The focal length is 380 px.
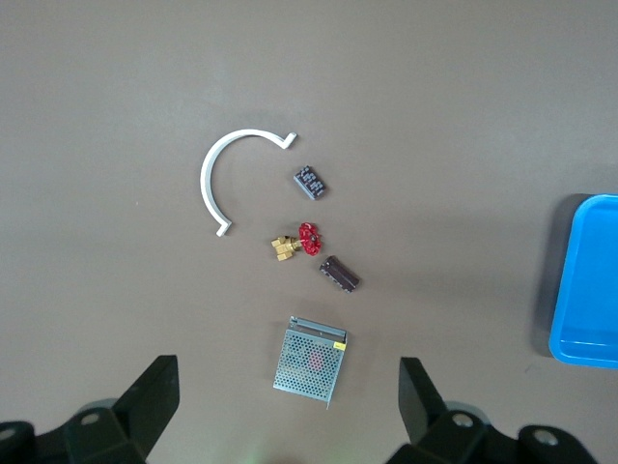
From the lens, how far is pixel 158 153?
0.605m

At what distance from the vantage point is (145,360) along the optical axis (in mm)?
678

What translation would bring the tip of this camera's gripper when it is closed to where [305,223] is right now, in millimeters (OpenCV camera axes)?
(0, -81, 415)

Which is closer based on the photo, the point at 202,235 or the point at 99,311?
the point at 202,235

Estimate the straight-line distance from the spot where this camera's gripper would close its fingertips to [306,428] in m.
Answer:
0.583

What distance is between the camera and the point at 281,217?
60.7 cm

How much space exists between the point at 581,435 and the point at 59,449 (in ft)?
2.598

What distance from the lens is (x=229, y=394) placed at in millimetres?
676

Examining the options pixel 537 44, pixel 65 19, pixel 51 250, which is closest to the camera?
pixel 537 44

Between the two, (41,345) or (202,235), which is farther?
(41,345)

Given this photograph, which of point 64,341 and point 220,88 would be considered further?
point 64,341

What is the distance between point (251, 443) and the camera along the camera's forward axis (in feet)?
2.260

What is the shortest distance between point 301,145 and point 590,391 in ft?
2.031

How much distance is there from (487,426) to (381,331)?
538mm

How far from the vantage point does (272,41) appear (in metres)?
0.558

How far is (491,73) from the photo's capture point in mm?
539

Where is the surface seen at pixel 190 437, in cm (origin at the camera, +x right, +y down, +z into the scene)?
(-22.8, 37.9, 69.9)

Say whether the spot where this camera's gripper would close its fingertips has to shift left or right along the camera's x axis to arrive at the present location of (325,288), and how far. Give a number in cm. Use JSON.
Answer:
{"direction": "right", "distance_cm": 3.3}

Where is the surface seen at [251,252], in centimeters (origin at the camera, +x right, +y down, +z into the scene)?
(-10.0, 2.8, 62.2)

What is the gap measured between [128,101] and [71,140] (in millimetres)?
122

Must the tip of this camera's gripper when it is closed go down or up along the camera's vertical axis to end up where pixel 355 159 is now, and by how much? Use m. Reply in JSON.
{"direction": "up", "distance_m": 0.181}

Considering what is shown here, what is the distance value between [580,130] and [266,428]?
27.94 inches

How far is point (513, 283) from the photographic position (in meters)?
0.592

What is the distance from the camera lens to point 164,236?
0.631m

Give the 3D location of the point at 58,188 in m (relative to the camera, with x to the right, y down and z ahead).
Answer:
(-0.432, -0.082, 0.632)

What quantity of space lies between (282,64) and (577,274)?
55.8 cm

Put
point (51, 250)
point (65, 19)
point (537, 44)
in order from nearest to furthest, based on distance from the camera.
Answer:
1. point (537, 44)
2. point (65, 19)
3. point (51, 250)
